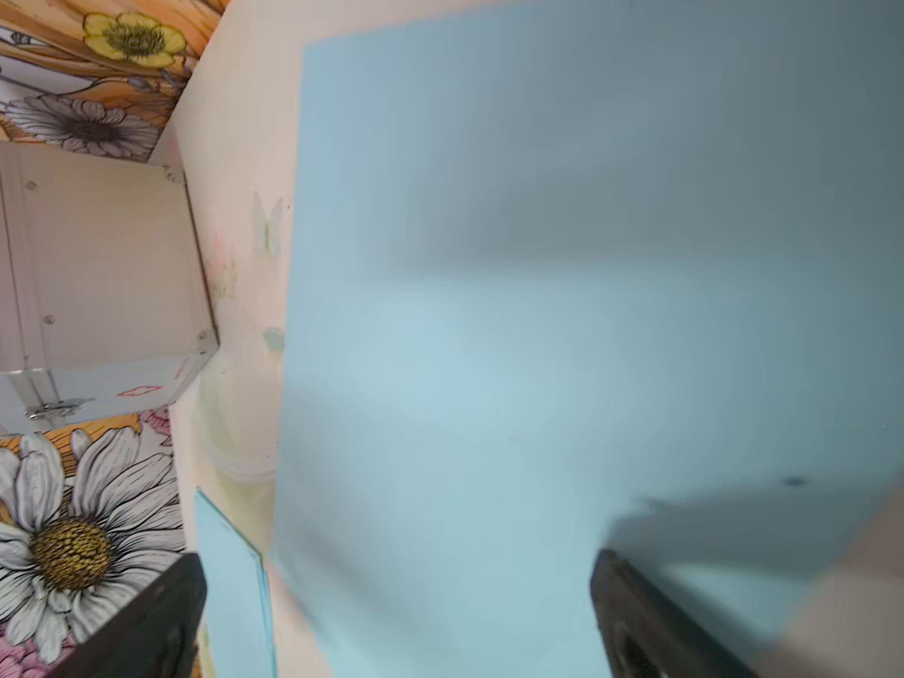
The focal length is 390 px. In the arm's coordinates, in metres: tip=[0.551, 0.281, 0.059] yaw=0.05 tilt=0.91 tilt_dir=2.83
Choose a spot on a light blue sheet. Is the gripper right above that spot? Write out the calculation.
Light blue sheet: pixel (573, 342)
Spot straight below the gripper: (510, 499)
Error right in the image ~ 0.015 m
Error up in the image ~ 0.049 m
Image right, in the arm's axes = (cos(yaw), sin(yaw)) = (cos(0.05), sin(0.05)) = (0.999, 0.050)
Image up, in the arm's axes = (-sin(yaw), cos(yaw)) = (-0.050, 0.999)
Move = error right * image right + error up * image up = 0.015 * (0.999, 0.050) + 0.049 * (-0.050, 0.999) = (0.013, 0.050) m
Target = tip + move = (0.551, 0.281) + (0.013, 0.050) = (0.564, 0.331) m
Distance to move = sqrt(0.013**2 + 0.050**2) = 0.052 m
Lined up (within 0.02 m)? 0.052 >= 0.02, so no
